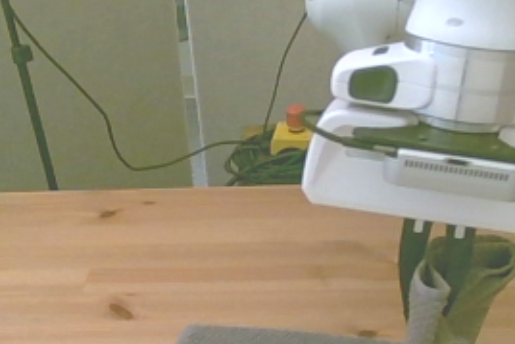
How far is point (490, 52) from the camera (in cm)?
44.6
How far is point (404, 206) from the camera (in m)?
0.52
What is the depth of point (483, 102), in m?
0.46
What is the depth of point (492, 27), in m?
0.44
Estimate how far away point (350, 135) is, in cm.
51.1
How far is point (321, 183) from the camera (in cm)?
52.6
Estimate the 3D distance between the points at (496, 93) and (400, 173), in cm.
8.7
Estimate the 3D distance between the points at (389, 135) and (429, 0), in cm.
9.2
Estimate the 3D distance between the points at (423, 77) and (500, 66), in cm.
4.6
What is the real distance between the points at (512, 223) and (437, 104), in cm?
10.6
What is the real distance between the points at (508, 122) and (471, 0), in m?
0.08
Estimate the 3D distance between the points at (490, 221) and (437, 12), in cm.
14.9
